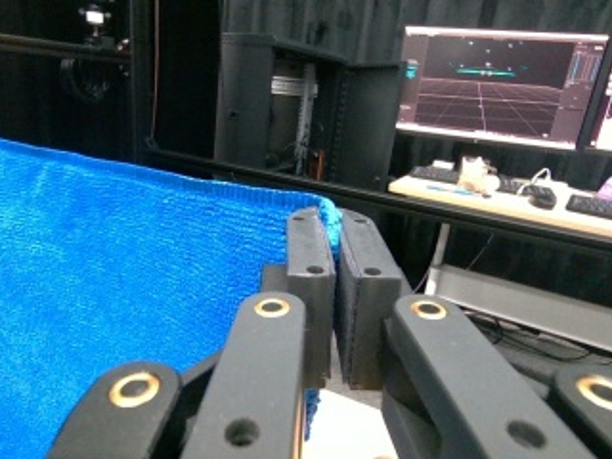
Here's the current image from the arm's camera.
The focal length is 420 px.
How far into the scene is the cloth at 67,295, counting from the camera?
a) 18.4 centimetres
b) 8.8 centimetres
a) 18.4 centimetres
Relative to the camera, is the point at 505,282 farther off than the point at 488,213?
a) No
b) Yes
b) Yes
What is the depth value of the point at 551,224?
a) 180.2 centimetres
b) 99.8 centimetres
b) 99.8 centimetres
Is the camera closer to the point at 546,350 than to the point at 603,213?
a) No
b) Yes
a) No
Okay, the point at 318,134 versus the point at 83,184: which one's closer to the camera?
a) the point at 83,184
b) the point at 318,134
a) the point at 83,184
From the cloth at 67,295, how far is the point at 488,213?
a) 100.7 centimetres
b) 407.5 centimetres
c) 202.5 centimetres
a) 100.7 centimetres
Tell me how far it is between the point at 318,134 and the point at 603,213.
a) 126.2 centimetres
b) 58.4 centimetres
a) 126.2 centimetres
